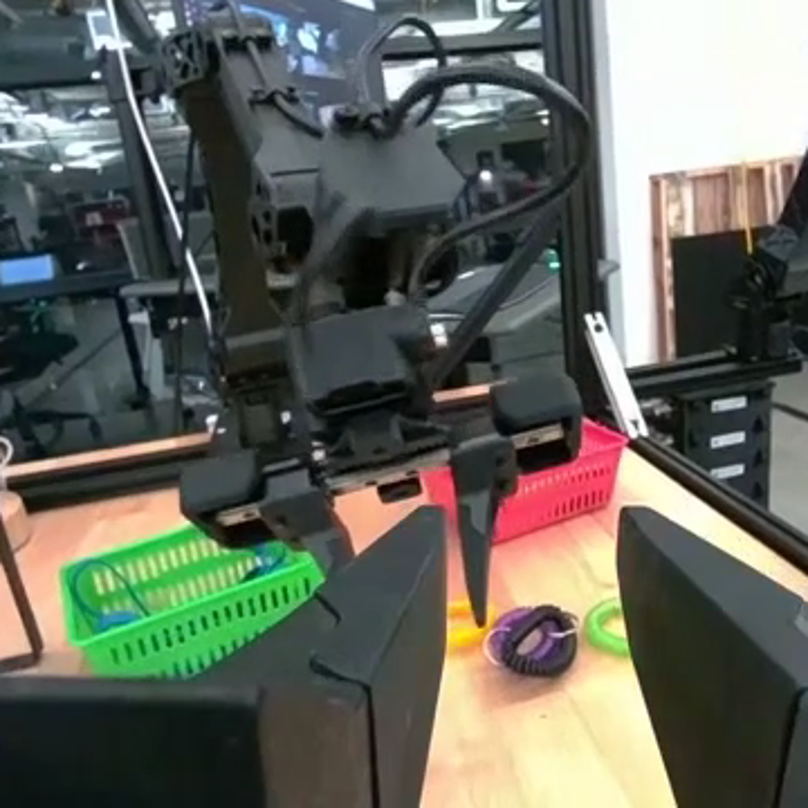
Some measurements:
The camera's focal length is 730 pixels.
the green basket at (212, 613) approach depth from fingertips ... 0.29 m
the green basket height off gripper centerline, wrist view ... Down: 0.22 m
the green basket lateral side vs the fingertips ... Left
